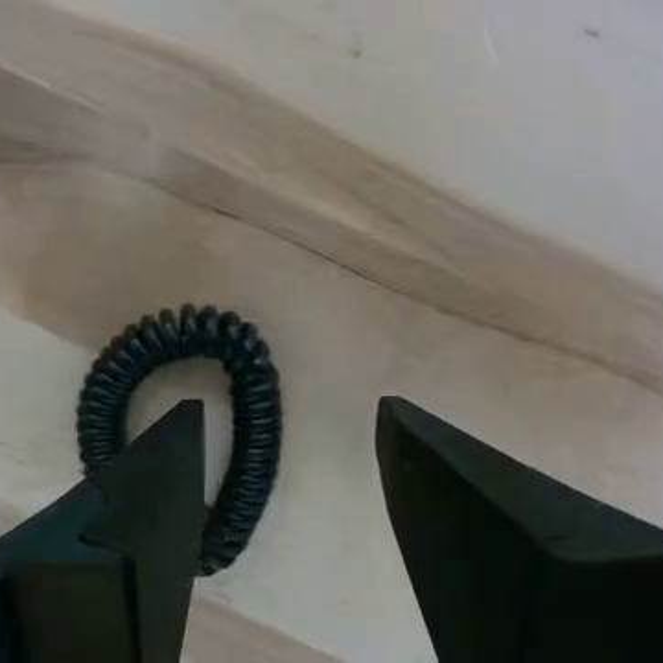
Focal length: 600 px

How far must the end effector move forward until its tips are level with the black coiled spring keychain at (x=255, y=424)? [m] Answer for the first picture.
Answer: 0.01 m
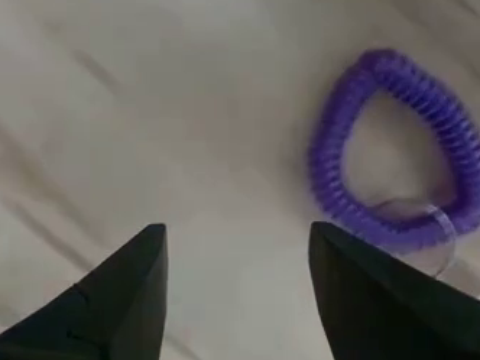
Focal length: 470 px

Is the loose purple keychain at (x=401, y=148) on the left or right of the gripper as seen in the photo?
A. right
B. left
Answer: A. right
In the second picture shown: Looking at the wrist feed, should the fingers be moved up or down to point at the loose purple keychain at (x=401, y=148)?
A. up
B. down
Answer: A. up
